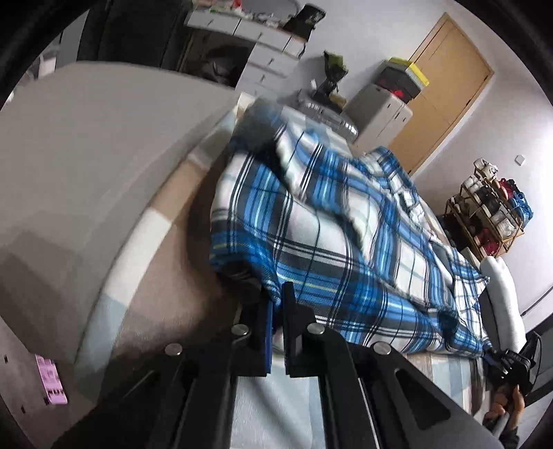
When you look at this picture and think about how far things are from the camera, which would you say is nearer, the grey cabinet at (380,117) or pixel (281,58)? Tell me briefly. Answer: Of pixel (281,58) and the grey cabinet at (380,117), the one nearer the lens is pixel (281,58).
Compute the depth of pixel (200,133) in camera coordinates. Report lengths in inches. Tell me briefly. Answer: Seen from the camera, pixel (200,133) lies at a depth of 7 in.
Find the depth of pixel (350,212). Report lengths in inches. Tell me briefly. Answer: The z-distance from the camera to pixel (350,212) is 6 in.
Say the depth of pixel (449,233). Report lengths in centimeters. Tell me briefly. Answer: The distance from the camera to pixel (449,233) is 131 cm.
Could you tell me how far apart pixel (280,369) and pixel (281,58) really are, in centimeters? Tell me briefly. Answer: A string stretched from pixel (280,369) to pixel (281,58) would measure 159 cm.
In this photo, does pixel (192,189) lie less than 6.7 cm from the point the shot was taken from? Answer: no
